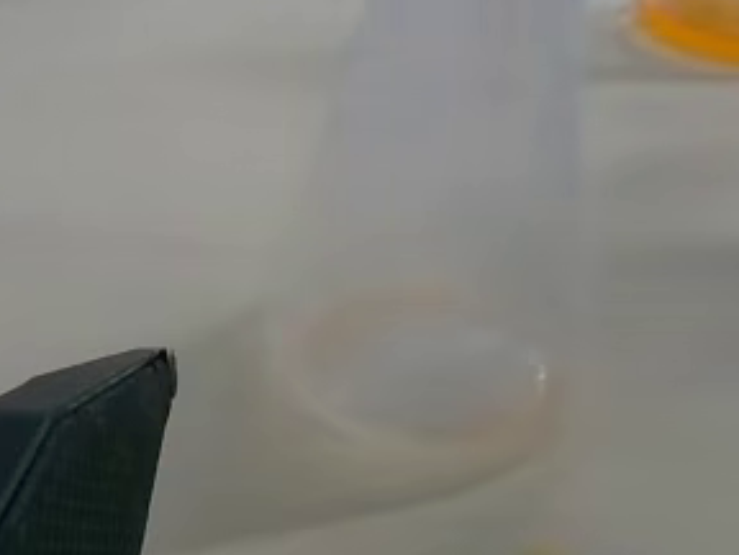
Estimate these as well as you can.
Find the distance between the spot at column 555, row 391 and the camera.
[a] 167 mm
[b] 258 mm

[b] 258 mm

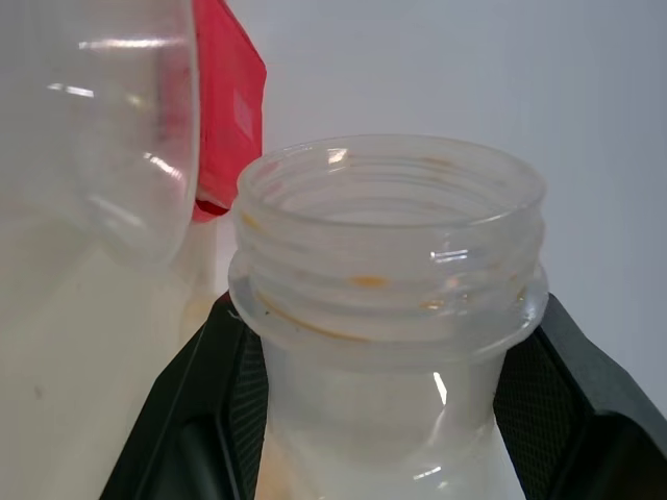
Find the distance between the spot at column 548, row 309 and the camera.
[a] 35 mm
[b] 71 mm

[b] 71 mm

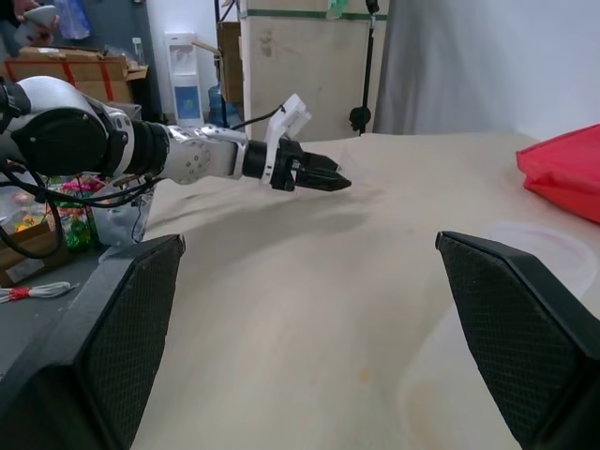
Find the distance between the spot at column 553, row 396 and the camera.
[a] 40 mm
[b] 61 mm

[b] 61 mm

